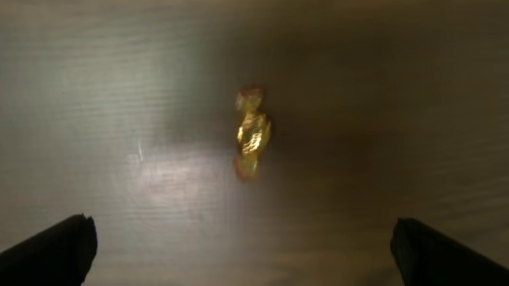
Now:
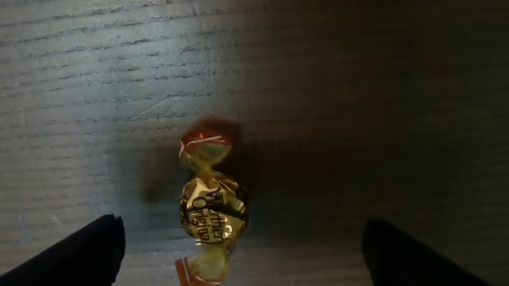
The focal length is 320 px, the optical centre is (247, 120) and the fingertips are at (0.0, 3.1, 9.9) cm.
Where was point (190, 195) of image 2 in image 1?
[242, 121]
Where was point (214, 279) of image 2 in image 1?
[250, 176]
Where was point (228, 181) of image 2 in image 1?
[261, 115]
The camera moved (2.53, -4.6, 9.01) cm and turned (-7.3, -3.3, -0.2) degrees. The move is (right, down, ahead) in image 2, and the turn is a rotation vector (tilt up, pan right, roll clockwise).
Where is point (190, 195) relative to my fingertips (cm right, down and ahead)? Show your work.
Match in image 1: (242, 121)
Lens distortion: small
Corrected for the turn = (242, 121) rotated by (7.3, 3.3, 0.2) degrees = (261, 80)
Disparity in y = 80 − 195 = -115 px
Pixels from centre = 80 − 120 = -40 px
Depth = (focal length × move down − pixels from centre × move ahead) / disparity = (320 × (-4.6) − (-40) × 9.01) / (-115) = (-1472 − (-360.4)) / (-115) = -1111.6 / (-115) = 9.7 cm
Right of the camera = (x − centre x) × depth / focal length = (190 − 247) × 9.7 / 320 = -1.7 cm
Down from the camera = (y − centre y) × depth / focal length = (195 − 120) × 9.7 / 320 = 2.3 cm
Offset = (right, down, depth) − fingertips = (-1.7, 2.3, 9.7) − (0.0, 3.1, 9.9) = (-1.7, -0.8, -0.2) cm
If I closed now, would that point be between the fingertips? yes
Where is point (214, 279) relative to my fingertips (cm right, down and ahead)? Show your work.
Match in image 1: (250, 176)
Lens distortion: small
Corrected for the turn = (250, 176) rotated by (7.3, 3.3, 0.2) degrees = (268, 135)
Disparity in y = 135 − 279 = -144 px
Pixels from centre = 135 − 120 = 15 px
Depth = (focal length × move down − pixels from centre × move ahead) / disparity = (320 × (-4.6) − 15 × 9.01) / (-144) = (-1472 − 135.15) / (-144) = -1607.15 / (-144) = 11.2 cm
Right of the camera = (x − centre x) × depth / focal length = (214 − 247) × 11.2 / 320 = -1.2 cm
Down from the camera = (y − centre y) × depth / focal length = (279 − 120) × 11.2 / 320 = 5.6 cm
Offset = (right, down, depth) − fingertips = (-1.2, 5.6, 11.2) − (0.0, 3.1, 9.9) = (-1.2, 2.5, 1.3) cm
If I closed now, would that point be between the fingertips? no
